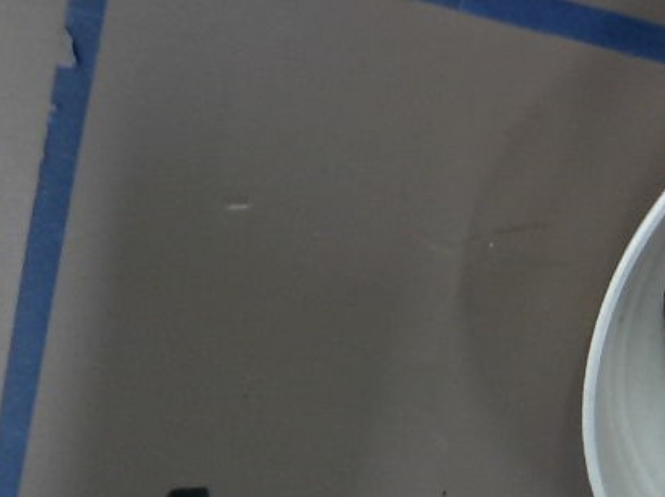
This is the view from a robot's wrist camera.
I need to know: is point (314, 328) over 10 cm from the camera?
Yes.

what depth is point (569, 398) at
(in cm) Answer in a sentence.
Relative to the camera, point (569, 398) sits at a depth of 23.5 cm.

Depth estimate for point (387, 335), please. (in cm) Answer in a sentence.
Point (387, 335) lies at roughly 22.9 cm from the camera.

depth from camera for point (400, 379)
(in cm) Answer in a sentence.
The image puts point (400, 379) at a depth of 23.3 cm.

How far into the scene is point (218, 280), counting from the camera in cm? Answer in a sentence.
Measured from the camera, point (218, 280) is 22.5 cm away.

